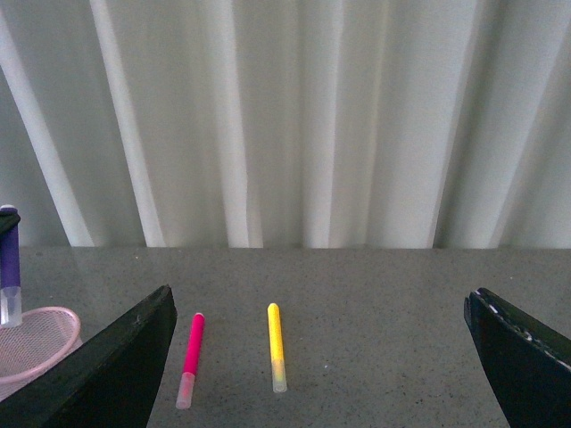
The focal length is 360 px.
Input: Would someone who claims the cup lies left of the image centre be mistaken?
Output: no
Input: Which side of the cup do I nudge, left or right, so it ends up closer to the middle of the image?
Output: left
